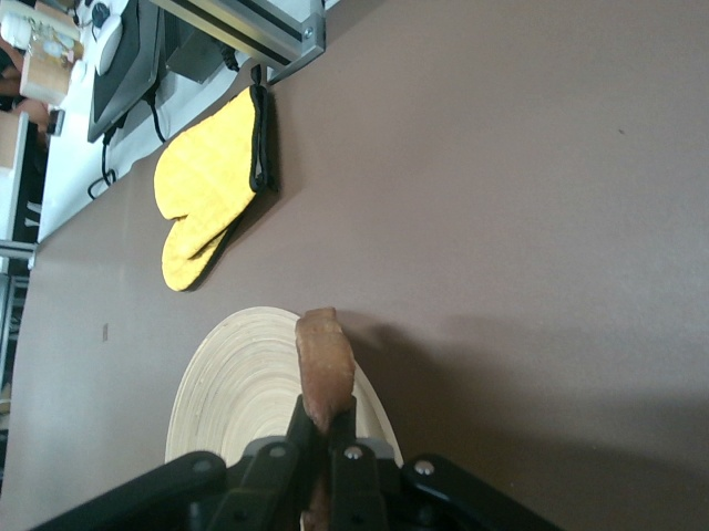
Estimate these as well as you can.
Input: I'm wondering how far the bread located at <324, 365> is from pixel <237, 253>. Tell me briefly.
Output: About 34.1 cm, straight-line.
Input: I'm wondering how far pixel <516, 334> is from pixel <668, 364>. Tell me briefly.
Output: About 7.4 cm, straight-line.
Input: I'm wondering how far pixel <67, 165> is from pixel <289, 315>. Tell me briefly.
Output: About 105.6 cm, straight-line.
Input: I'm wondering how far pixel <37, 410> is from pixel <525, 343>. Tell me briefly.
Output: About 111.3 cm, straight-line.
